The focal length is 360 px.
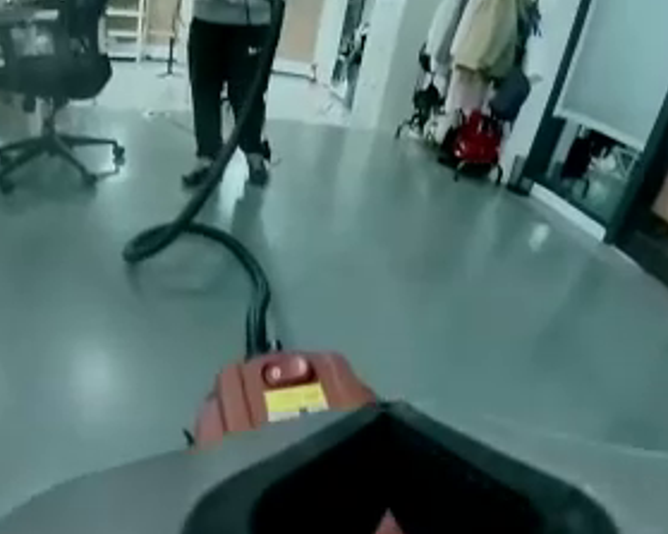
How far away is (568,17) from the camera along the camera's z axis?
1783mm

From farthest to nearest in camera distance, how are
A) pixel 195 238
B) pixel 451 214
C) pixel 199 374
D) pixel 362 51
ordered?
pixel 362 51, pixel 451 214, pixel 195 238, pixel 199 374

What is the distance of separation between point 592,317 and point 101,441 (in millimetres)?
1591

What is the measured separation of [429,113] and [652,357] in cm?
237.5

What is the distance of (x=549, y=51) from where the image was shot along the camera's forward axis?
178.2 centimetres

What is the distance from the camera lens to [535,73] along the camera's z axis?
1.802 metres

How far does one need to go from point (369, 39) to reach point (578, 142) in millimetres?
2582

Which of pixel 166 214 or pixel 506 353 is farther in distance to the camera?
pixel 166 214

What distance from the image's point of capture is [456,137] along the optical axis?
237.3 centimetres

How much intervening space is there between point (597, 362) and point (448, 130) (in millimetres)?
1982

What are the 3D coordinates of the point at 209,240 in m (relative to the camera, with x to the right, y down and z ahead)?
(-0.449, -0.089, 1.276)

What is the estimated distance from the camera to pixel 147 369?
80.4cm

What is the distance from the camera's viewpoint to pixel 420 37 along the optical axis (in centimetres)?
298.6

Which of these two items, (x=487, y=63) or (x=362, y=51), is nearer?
(x=487, y=63)

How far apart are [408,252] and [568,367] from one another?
730 millimetres

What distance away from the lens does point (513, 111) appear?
1.925m

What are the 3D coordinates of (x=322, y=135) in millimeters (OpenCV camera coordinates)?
(-110, -1055, 2770)

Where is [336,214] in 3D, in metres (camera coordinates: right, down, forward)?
(0.009, -0.238, 1.620)

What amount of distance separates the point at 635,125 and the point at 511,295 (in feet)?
5.114

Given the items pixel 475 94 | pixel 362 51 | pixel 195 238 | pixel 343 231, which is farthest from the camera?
pixel 362 51

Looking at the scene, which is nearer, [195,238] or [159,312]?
[159,312]

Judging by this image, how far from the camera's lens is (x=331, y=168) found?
212.3cm

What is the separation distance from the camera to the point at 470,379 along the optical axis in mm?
923
